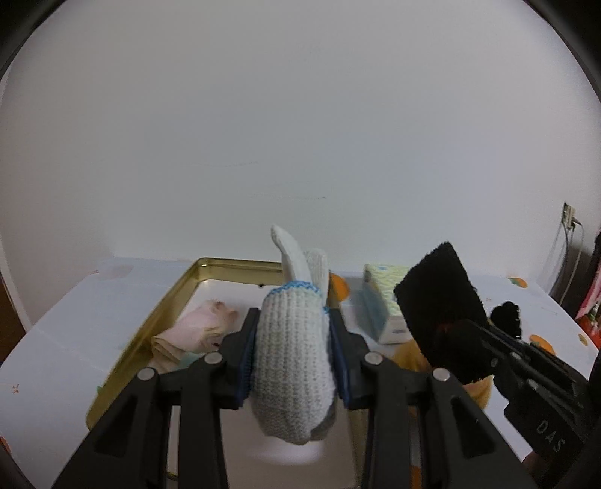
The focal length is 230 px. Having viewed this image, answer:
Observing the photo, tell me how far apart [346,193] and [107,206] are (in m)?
0.481

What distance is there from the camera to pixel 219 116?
0.306 metres

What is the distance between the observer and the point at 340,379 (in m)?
0.073

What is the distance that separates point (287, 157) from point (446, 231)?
0.344 meters

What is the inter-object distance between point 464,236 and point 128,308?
0.642 meters

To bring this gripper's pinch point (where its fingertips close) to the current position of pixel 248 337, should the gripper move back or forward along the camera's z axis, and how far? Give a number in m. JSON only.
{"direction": "back", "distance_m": 0.043}

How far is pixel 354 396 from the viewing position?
0.204ft

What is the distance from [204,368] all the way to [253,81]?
38.1 cm

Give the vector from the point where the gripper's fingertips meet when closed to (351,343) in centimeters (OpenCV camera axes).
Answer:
(2.3, 0.0, -4.6)

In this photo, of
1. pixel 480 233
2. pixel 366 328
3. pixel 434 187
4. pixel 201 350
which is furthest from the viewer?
pixel 480 233

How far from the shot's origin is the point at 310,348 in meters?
0.080

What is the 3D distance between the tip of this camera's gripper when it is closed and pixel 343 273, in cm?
30.9

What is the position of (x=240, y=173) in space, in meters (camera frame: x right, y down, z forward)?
(-0.087, -0.135, 0.351)

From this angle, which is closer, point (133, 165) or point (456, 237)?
point (133, 165)

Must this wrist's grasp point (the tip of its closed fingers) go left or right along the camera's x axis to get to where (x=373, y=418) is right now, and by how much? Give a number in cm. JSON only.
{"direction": "right", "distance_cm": 2.3}

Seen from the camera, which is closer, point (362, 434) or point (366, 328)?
point (362, 434)

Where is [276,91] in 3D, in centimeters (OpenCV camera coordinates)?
(-2.8, -25.8, 29.1)

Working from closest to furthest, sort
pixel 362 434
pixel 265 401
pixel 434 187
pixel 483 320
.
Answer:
1. pixel 265 401
2. pixel 483 320
3. pixel 362 434
4. pixel 434 187

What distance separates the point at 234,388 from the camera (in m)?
0.069

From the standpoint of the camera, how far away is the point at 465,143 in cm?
31.3

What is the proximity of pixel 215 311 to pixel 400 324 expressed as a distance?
21.8 centimetres

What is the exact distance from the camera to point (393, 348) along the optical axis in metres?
0.252

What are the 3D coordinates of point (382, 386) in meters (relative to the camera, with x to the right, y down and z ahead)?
(0.028, 0.042, 0.062)

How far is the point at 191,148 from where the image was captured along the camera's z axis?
327 millimetres

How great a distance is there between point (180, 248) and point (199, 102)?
0.892ft

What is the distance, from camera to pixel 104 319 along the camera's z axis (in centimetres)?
23.5

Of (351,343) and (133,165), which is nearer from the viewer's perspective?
(351,343)
